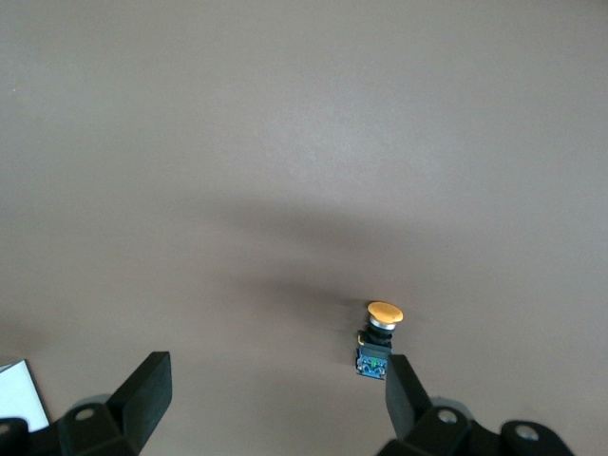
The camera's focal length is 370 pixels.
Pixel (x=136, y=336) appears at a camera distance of 17.8 in.
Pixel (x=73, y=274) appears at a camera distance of 17.5 in.
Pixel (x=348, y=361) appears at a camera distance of 17.1 in.
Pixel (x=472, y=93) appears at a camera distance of 14.8 in.
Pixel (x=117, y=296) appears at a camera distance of 17.5 in.
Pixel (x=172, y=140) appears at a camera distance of 16.1 in.
